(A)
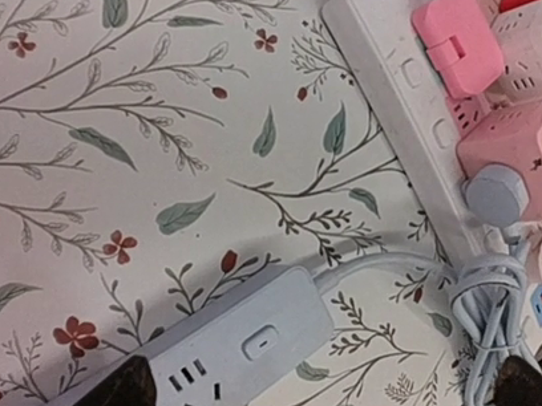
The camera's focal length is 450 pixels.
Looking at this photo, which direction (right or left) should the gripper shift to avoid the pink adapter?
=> left
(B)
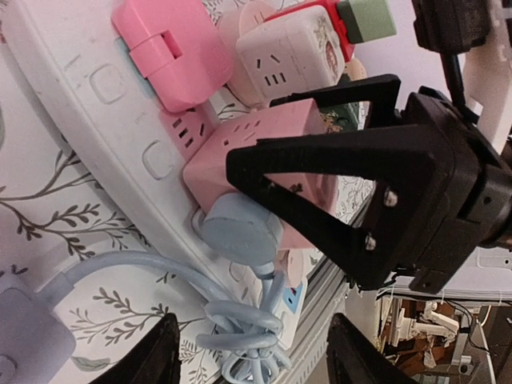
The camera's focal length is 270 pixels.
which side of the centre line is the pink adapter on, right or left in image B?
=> left
